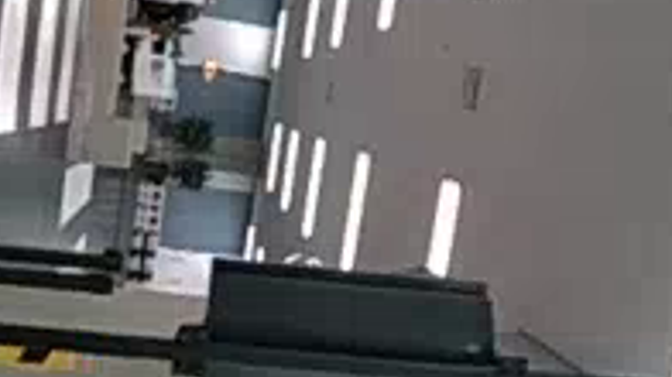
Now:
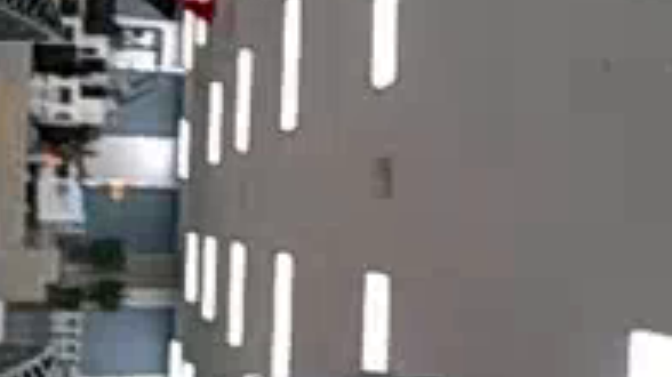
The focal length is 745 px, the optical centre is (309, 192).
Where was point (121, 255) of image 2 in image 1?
[208, 136]
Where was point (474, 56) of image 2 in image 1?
out of view
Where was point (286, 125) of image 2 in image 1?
[381, 24]
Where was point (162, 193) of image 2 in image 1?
[254, 80]
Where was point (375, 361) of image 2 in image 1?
[437, 267]
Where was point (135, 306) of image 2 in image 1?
[217, 188]
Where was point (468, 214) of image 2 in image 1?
[550, 132]
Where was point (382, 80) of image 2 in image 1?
out of view
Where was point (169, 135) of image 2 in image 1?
[267, 23]
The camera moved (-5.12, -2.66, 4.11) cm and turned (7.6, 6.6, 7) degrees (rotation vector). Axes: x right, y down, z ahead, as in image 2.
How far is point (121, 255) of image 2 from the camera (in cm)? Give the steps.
Same point in image 1: (208, 136)
Lens distortion: small
With the camera's turn undone = (208, 136) rotated by (-7.6, -6.6, -7) degrees = (119, 253)
Parallax in x = 119 - 121 = -2 px, too small to triangulate
Estimated depth ≈ 1256.7 cm
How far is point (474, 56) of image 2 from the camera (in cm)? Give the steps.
Same point in image 1: out of view, so can't triangulate
Estimated depth ≈ 349.4 cm
